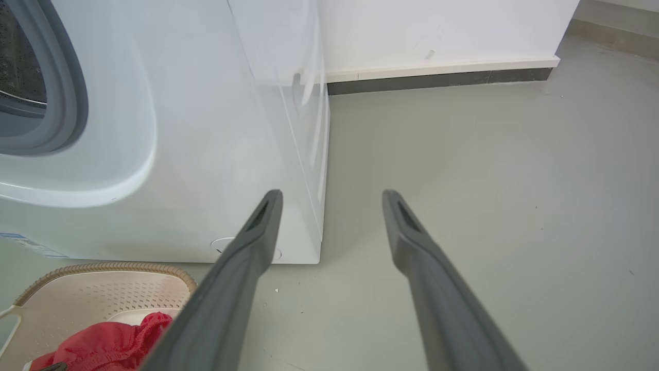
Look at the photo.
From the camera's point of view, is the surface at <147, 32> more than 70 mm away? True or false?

True

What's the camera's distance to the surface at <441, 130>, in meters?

Around 0.668 m

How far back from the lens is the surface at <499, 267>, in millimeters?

Around 432 mm

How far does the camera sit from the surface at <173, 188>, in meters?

Around 0.288 m

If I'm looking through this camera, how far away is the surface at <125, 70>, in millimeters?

Around 199 mm

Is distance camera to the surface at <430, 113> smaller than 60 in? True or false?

True

